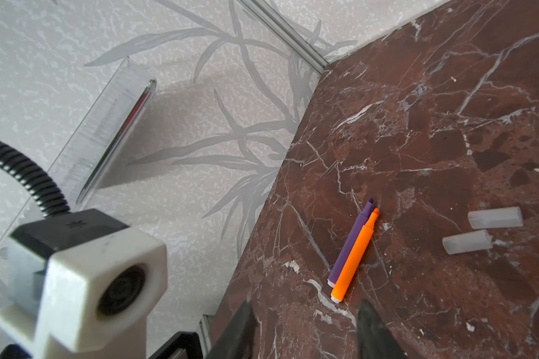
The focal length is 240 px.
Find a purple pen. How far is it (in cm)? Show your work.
Location: (364, 216)
Edge pixels: (329, 284), (372, 198)
Size in pixels = √((372 − 329)² + (284 − 198)²) = 96 px
Real size ≈ 12.3 cm
Distance = focal length × real size / size in pixels = 240 × 12.3 / 96 = 30.8 cm
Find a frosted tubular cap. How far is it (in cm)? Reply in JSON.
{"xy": [502, 217], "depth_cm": 20.5}
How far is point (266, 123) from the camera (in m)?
0.678
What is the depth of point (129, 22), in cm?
51.2
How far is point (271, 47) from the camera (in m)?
0.669
